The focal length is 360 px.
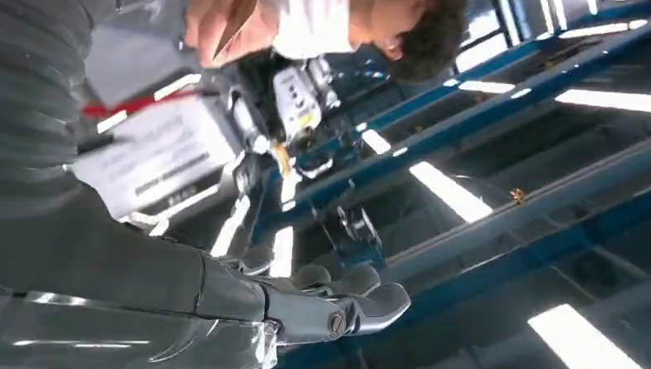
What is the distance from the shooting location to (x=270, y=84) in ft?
6.575

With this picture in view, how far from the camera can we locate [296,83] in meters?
2.083

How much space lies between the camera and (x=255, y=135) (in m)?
1.994

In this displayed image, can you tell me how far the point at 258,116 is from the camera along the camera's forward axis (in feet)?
6.593

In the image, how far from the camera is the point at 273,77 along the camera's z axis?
199.5cm

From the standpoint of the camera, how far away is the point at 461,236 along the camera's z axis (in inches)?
88.76

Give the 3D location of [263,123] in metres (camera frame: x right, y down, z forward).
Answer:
(-0.353, -0.350, 2.028)

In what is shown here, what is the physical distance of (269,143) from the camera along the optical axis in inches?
79.55

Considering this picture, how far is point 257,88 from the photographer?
201.6cm

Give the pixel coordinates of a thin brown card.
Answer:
(237, 20)

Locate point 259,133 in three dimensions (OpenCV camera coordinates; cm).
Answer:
(-37.0, -28.4, 198.9)
